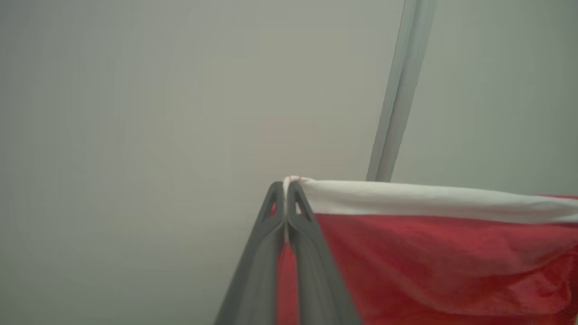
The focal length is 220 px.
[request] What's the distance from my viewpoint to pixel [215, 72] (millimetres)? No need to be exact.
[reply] 335
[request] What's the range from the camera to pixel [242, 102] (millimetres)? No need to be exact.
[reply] 365
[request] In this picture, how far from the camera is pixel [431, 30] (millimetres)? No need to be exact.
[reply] 418
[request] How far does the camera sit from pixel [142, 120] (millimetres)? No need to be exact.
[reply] 326
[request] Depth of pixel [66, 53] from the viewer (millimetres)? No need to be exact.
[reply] 268
